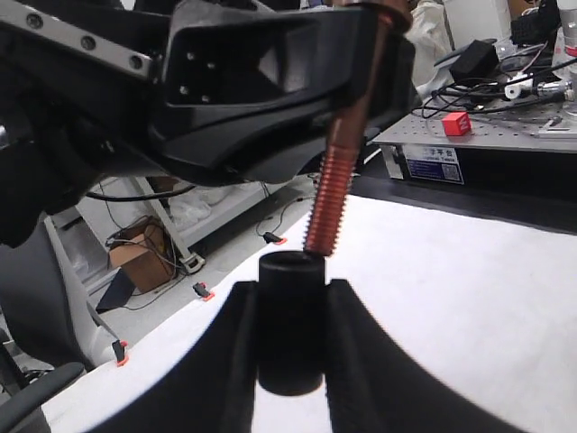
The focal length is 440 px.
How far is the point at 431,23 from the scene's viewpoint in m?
3.357

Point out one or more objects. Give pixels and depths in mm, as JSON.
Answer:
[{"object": "black sleeve", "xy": [289, 346], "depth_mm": 107}, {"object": "copper bolt", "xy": [347, 154], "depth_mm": 121}]

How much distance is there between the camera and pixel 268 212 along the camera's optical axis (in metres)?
3.287

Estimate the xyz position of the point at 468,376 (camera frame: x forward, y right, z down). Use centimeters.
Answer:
(41.3, 16.4, 16.6)

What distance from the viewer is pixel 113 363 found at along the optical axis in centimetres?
69.2

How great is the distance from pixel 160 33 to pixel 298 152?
3.28 inches

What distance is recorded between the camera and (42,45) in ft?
0.524

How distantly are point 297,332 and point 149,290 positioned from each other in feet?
10.361

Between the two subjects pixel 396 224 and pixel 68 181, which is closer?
pixel 68 181

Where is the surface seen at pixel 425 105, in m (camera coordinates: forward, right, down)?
(0.956, 0.291, -0.200)

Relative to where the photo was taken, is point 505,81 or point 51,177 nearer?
point 51,177

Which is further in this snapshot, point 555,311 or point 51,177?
point 555,311

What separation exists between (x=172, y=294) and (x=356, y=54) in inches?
111.69

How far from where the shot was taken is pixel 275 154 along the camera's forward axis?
0.530 feet

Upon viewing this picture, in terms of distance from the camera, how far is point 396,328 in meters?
0.506

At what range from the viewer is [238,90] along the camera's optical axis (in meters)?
0.147

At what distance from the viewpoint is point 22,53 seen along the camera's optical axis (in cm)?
16.1

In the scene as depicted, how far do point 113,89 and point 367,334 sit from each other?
0.125 meters
